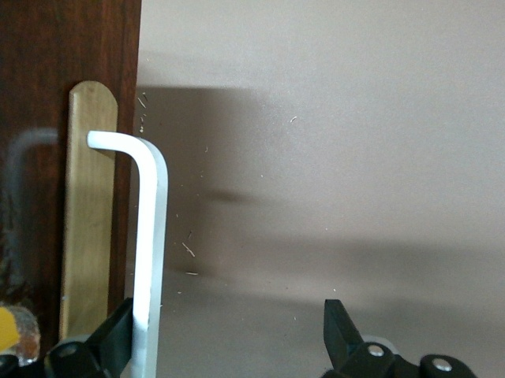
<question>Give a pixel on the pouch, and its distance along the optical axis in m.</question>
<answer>not in this picture</answer>
